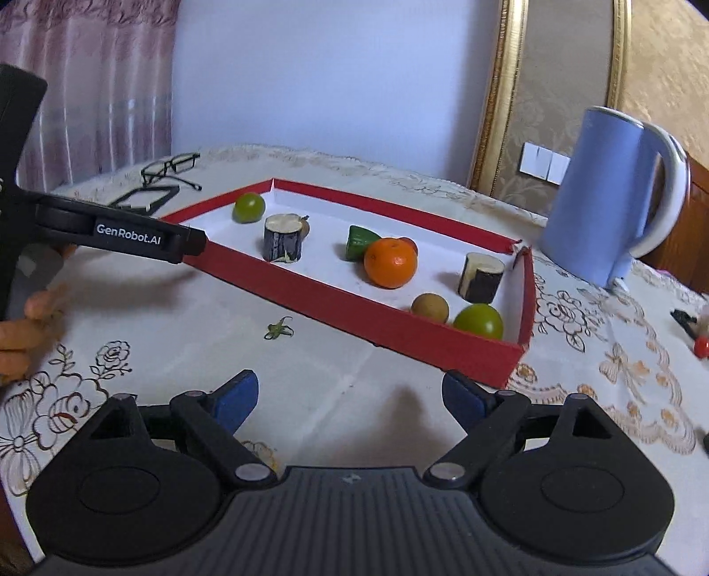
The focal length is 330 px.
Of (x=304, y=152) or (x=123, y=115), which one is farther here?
(x=123, y=115)

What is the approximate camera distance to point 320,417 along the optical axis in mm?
161

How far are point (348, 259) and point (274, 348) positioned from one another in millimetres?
129

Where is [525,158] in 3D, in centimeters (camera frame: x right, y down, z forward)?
(48.8, -38.6, 77.9)

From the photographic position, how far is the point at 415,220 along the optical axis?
355mm

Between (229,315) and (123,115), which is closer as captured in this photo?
(229,315)

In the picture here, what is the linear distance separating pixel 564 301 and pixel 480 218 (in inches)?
9.11

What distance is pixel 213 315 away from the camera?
8.57 inches

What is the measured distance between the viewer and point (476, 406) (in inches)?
3.85

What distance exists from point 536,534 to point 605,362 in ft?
0.861

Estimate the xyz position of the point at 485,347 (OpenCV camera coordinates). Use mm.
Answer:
(76, 29, 176)

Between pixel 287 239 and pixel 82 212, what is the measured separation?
6.92 inches

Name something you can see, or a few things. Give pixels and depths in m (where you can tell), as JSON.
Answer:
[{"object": "blue kettle", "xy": [607, 200], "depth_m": 0.306}, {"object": "small red fruit", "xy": [701, 347]}, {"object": "red tray", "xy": [346, 306], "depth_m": 0.203}, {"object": "small green stem", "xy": [279, 329], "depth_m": 0.212}]

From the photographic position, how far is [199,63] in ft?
3.198

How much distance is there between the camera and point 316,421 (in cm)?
15.8

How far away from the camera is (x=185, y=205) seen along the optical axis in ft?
1.305

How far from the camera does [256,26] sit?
0.859 m

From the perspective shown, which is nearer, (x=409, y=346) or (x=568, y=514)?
(x=568, y=514)
